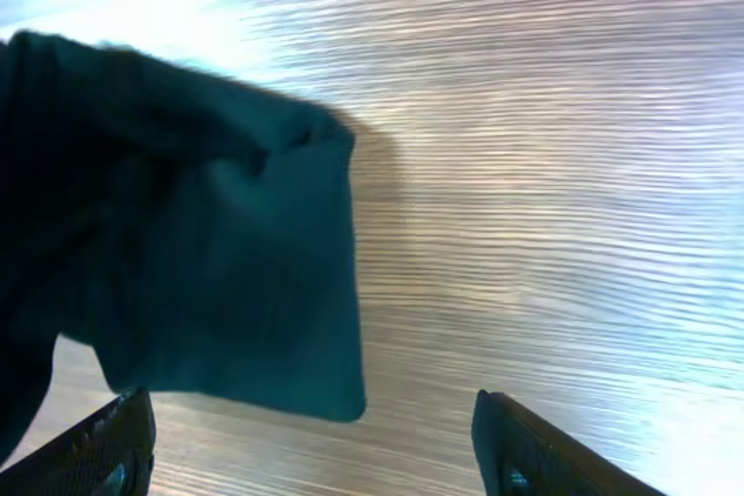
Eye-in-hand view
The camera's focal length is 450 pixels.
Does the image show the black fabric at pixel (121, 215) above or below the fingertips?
above
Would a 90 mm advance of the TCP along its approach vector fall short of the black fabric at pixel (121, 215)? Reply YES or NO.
YES
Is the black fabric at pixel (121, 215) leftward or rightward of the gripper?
left
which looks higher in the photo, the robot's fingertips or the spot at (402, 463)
the robot's fingertips
